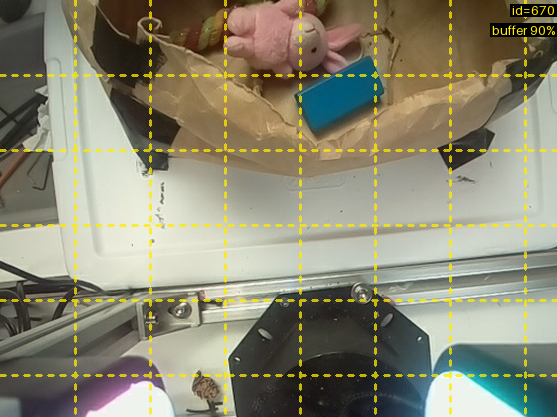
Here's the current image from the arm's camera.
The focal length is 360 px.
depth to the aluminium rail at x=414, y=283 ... 12 inches
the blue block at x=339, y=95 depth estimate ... 11 inches
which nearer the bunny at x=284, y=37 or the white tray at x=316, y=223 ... The bunny
